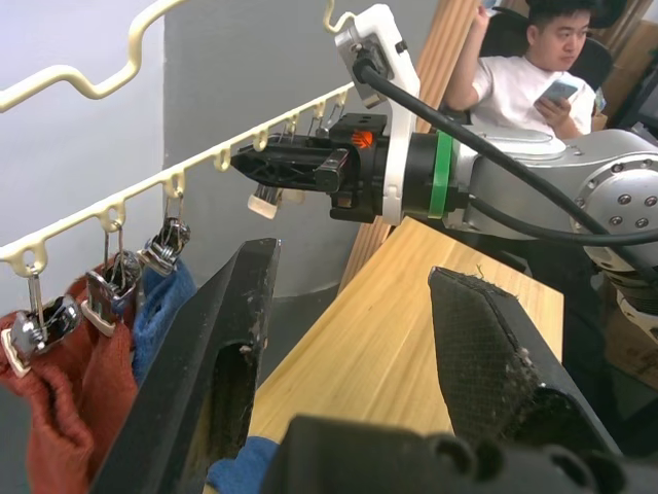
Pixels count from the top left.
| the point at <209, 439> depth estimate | 62 mm |
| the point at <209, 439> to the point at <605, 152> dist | 235 mm |
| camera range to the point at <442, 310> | 96 mm |
